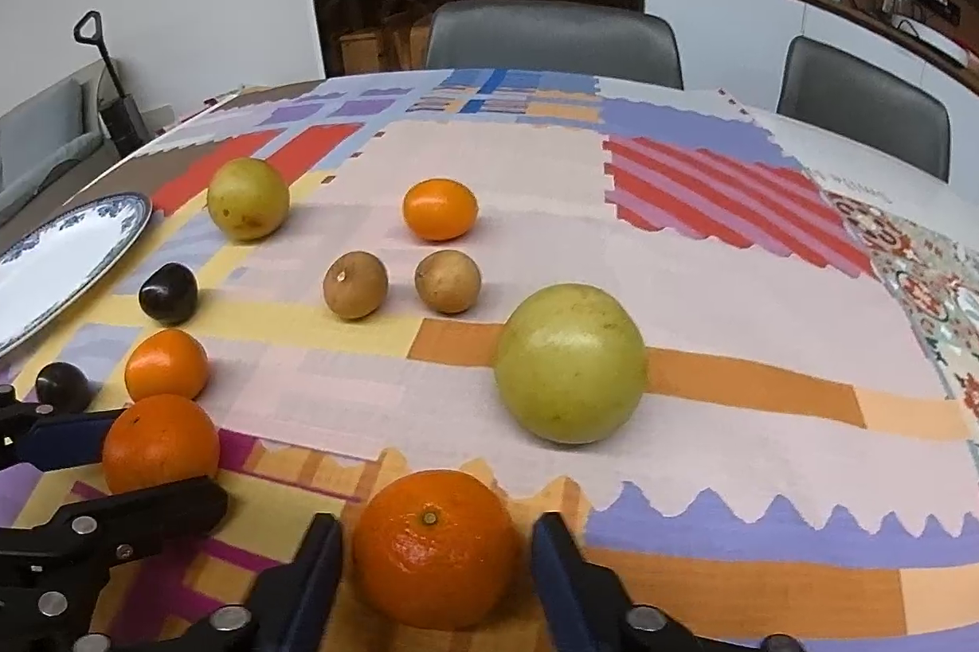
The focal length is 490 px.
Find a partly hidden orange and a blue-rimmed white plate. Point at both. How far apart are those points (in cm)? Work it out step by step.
Partly hidden orange: pixel (436, 540), depth: about 10.1 cm
Blue-rimmed white plate: pixel (51, 267), depth: about 28.3 cm
Gap in the image plane: about 32.4 cm
Depth gap = 28.3 - 10.1 = 18.2 cm
Distance = sqrt(gap in the image plane^2 + depth gap^2) = sqrt(32.4^2 + 18.2^2) = 37.2 cm
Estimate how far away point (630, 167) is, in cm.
30.1
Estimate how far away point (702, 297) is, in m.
0.199
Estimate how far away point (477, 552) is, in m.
0.102
